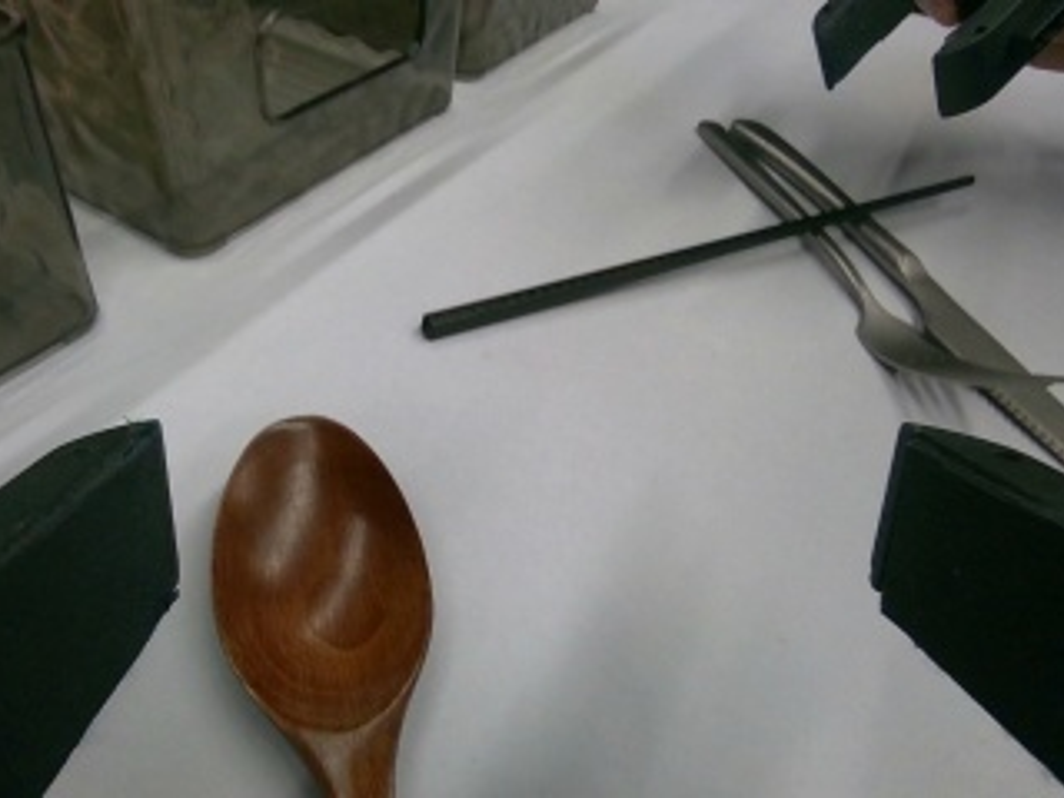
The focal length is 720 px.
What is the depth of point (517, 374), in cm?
20.5
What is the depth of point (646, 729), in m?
0.141
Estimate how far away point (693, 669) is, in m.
0.150
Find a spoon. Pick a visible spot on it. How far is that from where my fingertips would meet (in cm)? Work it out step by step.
Where the fingertips would meet: pixel (520, 447), depth ≈ 11.4 cm
Spoon: pixel (324, 606), depth ≈ 14.0 cm
Ahead = object depth - fingertip depth = 14.0 - 11.4 = 2.6 cm
Right of the fingertips ≈ -3.6 cm
Down from the fingertips ≈ 3.3 cm
Straight-line distance = √(ahead² + right² + down²) = √(2.6² + (-3.6)² + 3.3²) = 5.5 cm
